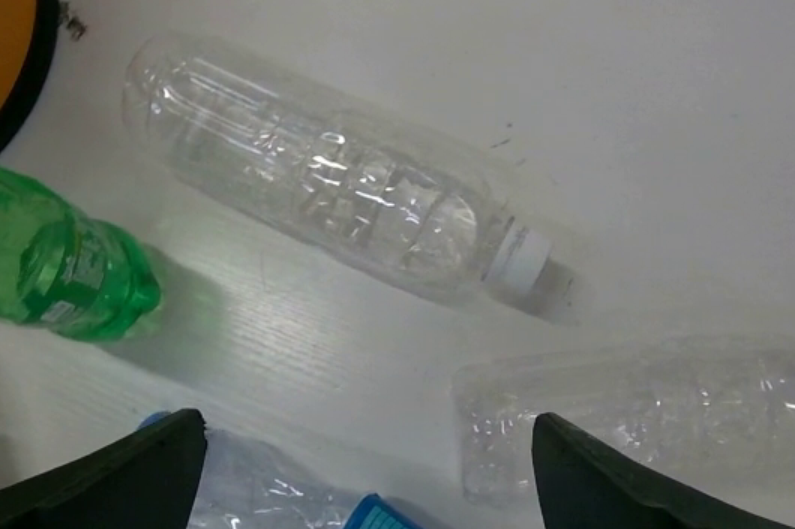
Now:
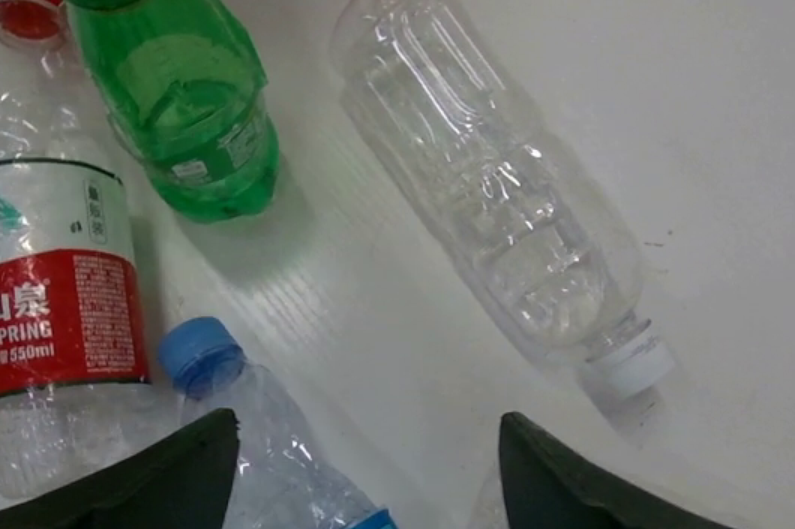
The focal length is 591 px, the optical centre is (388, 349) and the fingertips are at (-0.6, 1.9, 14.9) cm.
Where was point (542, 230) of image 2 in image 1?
[398, 185]
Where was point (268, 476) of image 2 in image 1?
[260, 518]
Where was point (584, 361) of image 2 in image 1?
[481, 280]
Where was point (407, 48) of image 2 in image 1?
[191, 113]
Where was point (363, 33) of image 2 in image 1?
[147, 117]
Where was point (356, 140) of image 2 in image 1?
[206, 201]
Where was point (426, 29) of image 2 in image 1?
[193, 86]
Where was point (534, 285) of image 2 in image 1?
[413, 237]
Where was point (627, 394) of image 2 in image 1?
[526, 289]
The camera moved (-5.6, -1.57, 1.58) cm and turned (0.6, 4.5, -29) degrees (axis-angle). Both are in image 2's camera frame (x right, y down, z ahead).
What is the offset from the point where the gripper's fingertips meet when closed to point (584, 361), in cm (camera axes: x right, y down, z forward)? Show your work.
Match in image 1: (481, 280)
Lens distortion: small
Without the rotation = (481, 280) rotated by (-0.6, -4.5, 29) degrees = (456, 328)
Disparity in x = 456 - 584 = -128 px
Pixels from centre = 456 - 388 = 68 px
Depth = (focal length * move right - pixels from centre * move ahead) / disparity = (591 * (-5.6) - 68 * 1.58) / (-128) = (-3309.6 - 107.44) / (-128) = -3417.04 / (-128) = 26.7 cm
Right of the camera = (x - centre x) * depth / focal length = (584 - 388) * 26.7 / 591 = 8.9 cm
Down from the camera = (y - centre y) * depth / focal length = (361 - 349) * 26.7 / 591 = 0.5 cm
From the fingertips = (right, down, depth) - fingertips = (8.9, 0.5, 26.7) - (-0.6, 1.9, 14.9) = (9.5, -1.4, 11.8) cm
Between the fingers? no
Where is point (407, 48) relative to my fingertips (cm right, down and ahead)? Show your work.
Match in image 1: (191, 113)
Lens distortion: small
Without the rotation = (191, 113) rotated by (-0.6, -4.5, 29) degrees = (283, 37)
Disparity in x = 283 - 407 = -124 px
Pixels from centre = 283 - 388 = -105 px
Depth = (focal length * move right - pixels from centre * move ahead) / disparity = (591 * (-5.6) - (-105) * 1.58) / (-124) = (-3309.6 - (-165.9)) / (-124) = -3143.7 / (-124) = 25.4 cm
Right of the camera = (x - centre x) * depth / focal length = (407 - 388) * 25.4 / 591 = 0.8 cm
Down from the camera = (y - centre y) * depth / focal length = (48 - 349) * 25.4 / 591 = -12.9 cm
From the fingertips = (right, down, depth) - fingertips = (0.8, -12.9, 25.4) - (-0.6, 1.9, 14.9) = (1.4, -14.8, 10.5) cm
Between the fingers? no
